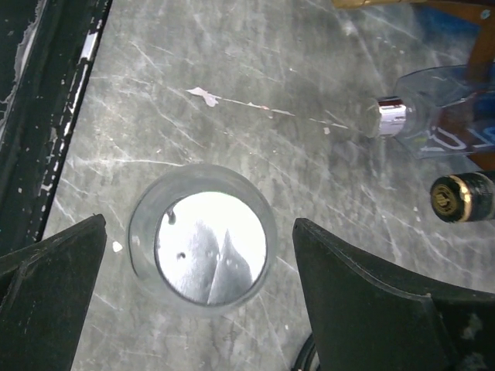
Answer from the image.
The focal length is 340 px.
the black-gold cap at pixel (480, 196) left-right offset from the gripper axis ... 156 millimeters right
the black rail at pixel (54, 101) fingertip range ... 269 millimeters
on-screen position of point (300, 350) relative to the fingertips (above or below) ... below
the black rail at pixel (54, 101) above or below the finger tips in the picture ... above
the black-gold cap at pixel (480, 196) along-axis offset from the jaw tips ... 33 millimeters
